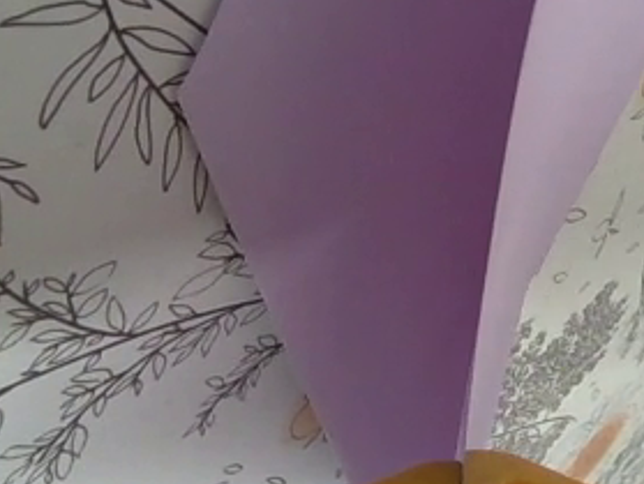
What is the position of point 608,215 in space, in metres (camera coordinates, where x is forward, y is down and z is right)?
(0.200, -0.006, 0.065)

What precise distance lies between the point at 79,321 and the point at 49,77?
0.031 metres

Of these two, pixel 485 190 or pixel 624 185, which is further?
pixel 624 185

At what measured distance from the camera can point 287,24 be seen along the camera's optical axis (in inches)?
3.50

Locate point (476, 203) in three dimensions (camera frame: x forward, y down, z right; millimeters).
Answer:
(90, -4, 16)

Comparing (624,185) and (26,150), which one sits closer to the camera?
(26,150)

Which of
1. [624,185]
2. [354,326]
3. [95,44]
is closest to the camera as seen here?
[95,44]

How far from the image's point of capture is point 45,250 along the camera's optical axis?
0.305 ft

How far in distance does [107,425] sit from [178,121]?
0.042 metres

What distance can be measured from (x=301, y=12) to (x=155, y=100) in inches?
0.65

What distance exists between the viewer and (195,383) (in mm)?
125

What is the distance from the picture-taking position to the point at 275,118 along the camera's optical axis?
0.094m

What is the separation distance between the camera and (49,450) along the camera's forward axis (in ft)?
0.367

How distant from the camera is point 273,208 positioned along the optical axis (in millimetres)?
102

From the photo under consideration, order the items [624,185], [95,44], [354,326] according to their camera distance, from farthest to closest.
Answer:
[624,185]
[354,326]
[95,44]

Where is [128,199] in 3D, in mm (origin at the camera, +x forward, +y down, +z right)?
(96, -5, -20)

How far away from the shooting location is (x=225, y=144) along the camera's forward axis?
97 millimetres

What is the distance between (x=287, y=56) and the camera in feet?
0.296

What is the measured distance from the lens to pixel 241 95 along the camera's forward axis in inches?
3.67

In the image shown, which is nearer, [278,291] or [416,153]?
[416,153]

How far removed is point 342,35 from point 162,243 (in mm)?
32

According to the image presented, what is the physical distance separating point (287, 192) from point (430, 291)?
0.74 inches

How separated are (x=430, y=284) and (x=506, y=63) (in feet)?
0.084
